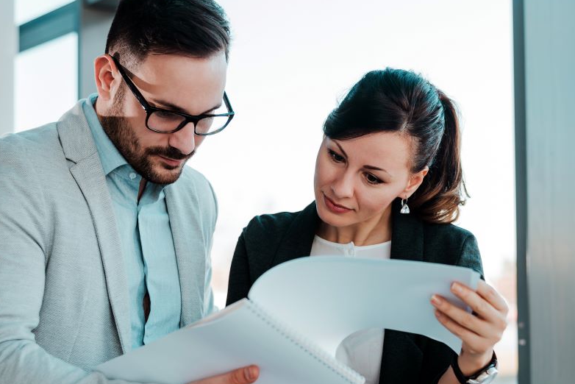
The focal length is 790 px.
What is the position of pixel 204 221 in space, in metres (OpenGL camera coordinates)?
(-0.17, -0.06, -1.67)

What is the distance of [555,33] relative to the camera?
7.41ft

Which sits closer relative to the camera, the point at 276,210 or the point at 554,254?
the point at 554,254

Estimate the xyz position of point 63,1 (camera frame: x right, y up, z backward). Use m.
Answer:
(-1.20, 1.02, -4.39)

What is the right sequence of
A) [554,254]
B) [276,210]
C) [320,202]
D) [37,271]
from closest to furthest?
[37,271]
[320,202]
[554,254]
[276,210]

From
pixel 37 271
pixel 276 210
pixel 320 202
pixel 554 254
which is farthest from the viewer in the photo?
pixel 276 210

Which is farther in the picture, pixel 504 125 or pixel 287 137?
pixel 287 137

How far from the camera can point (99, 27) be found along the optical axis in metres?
3.89

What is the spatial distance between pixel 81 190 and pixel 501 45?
1542mm

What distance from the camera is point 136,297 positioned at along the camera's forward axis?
145cm

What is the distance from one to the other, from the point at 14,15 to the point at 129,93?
8.40 ft

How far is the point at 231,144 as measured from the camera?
11.2 feet

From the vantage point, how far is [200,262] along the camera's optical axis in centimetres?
158

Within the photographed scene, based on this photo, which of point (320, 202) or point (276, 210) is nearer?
point (320, 202)

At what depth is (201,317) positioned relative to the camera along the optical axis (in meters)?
1.58

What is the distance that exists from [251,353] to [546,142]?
4.57 feet

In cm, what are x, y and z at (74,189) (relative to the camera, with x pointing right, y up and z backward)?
(-37, 0, -141)

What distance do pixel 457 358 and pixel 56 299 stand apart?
679 mm

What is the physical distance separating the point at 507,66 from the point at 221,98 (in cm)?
124

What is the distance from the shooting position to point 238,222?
3.38 meters

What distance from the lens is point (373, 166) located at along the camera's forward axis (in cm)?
150

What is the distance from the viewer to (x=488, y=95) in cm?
247

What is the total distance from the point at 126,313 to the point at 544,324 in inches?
49.8
